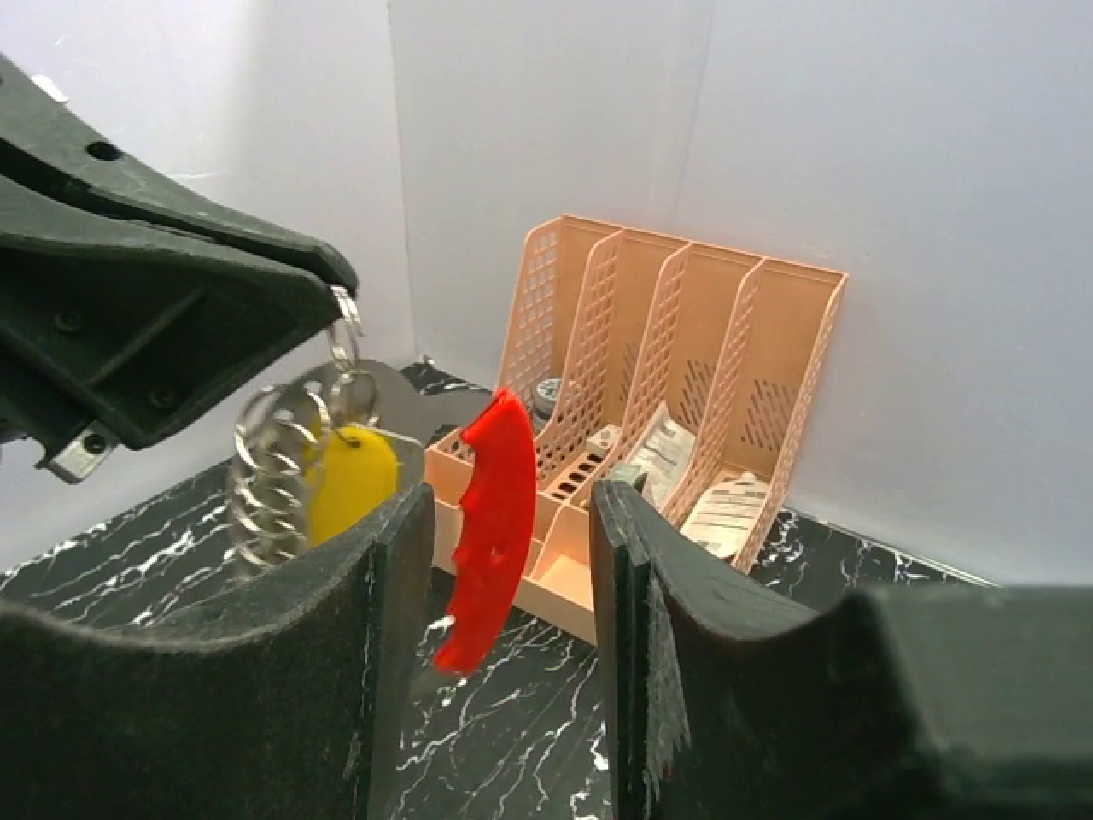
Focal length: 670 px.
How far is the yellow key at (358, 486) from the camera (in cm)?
16.1
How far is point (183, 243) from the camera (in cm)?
15.9
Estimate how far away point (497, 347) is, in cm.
97.6
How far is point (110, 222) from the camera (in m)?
0.160
